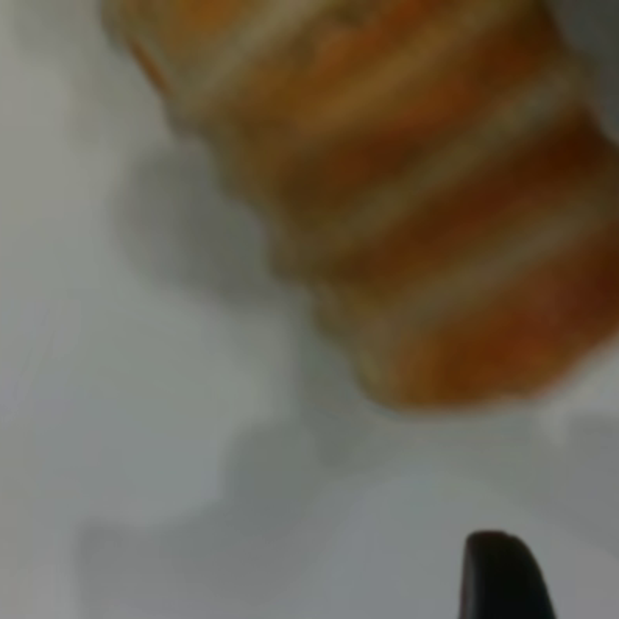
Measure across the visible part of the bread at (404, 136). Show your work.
True size ≈ 5.7 cm
Edges: (269, 233), (558, 28)
Size in the image = √((558 - 269)² + (233 - 28)²) = 354 px
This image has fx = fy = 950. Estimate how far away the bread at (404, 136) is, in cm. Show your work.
Depth = focal length · true size / size in the image = 950 · 5.7 / 354 = 15.3 cm
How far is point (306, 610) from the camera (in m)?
0.21
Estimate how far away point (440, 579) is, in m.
0.21
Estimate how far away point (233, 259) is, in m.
0.20
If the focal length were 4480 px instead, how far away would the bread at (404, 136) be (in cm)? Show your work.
Depth = focal length · true size / size in the image = 4480 · 5.7 / 354 = 72.1 cm
